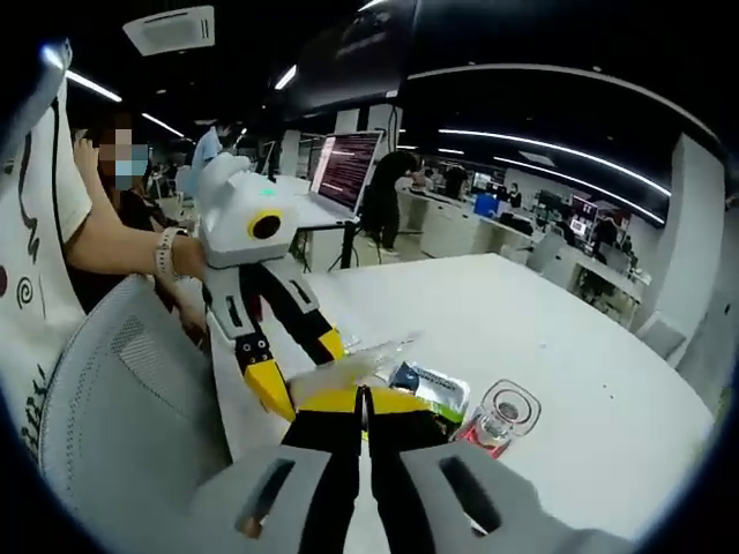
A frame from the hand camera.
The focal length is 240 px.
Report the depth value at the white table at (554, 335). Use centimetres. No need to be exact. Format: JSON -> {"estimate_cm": 47}
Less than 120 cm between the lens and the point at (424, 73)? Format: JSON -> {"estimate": false}
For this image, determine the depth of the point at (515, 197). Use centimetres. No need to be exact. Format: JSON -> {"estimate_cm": 463}
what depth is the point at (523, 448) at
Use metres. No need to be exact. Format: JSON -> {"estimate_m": 0.21}
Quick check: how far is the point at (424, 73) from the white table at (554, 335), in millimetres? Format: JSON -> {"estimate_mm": 3831}
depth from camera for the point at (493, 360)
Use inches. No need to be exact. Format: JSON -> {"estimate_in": 15}
